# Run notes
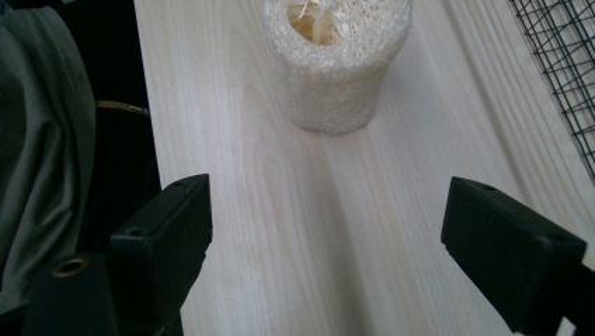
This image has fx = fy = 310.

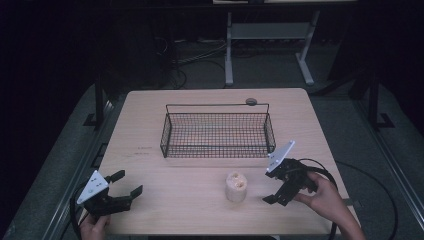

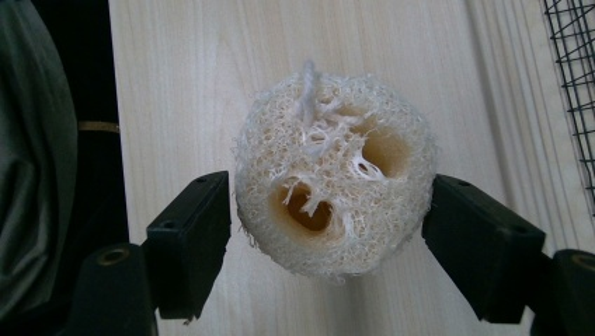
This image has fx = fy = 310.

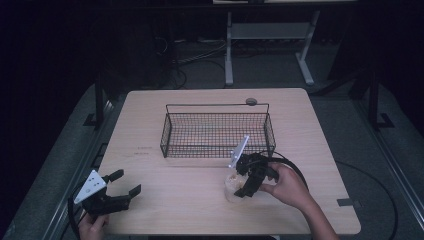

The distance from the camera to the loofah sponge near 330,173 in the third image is 0.07 m.
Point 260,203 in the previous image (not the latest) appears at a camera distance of 0.08 m.
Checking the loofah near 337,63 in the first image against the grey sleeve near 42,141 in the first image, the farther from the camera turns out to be the grey sleeve.
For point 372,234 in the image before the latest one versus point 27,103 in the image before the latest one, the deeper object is point 27,103 in the image before the latest one.
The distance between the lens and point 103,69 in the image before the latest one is 0.29 m.
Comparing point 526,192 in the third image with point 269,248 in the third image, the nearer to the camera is point 269,248 in the third image.
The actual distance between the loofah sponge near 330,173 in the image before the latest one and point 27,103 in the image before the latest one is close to 0.30 m.
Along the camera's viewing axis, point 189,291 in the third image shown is 0.07 m out.
